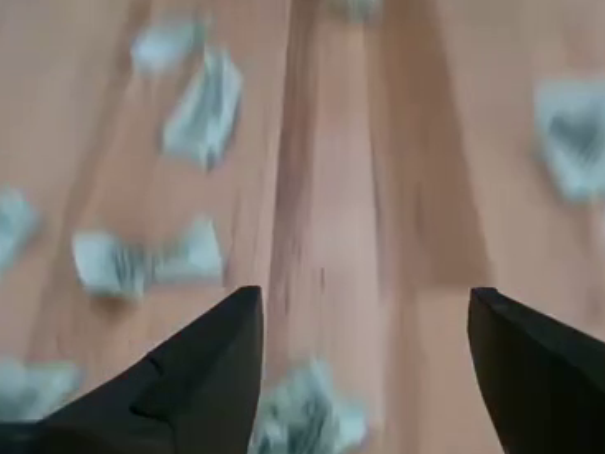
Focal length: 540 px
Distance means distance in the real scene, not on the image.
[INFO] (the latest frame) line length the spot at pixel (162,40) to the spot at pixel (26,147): 98 millimetres
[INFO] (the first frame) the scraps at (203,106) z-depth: 277 millimetres
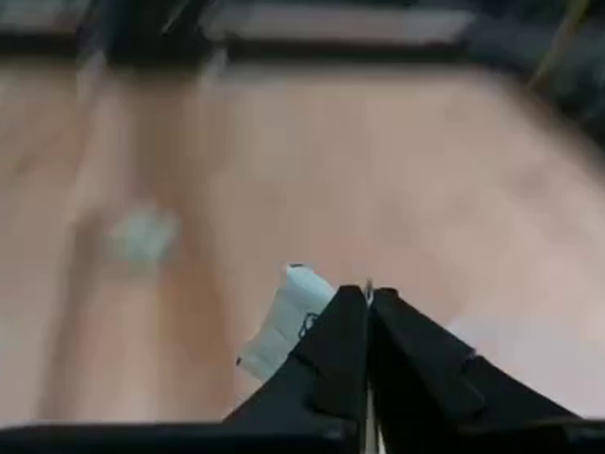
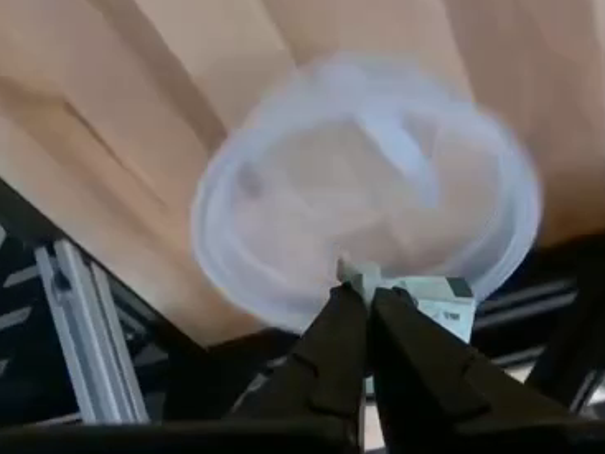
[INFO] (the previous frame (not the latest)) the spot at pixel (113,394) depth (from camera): 242 millimetres
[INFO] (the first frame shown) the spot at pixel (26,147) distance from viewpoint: 279 millimetres
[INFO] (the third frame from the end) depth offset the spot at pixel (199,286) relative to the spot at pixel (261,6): -104 millimetres
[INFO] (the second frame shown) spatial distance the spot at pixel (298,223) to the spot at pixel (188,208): 75 millimetres
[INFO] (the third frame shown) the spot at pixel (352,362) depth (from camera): 73 millimetres
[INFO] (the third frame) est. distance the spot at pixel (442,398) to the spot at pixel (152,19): 150 millimetres
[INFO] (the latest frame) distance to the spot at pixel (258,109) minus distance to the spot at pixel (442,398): 129 millimetres
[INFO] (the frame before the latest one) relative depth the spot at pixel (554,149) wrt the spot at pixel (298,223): 129 millimetres
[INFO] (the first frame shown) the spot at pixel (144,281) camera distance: 223 millimetres
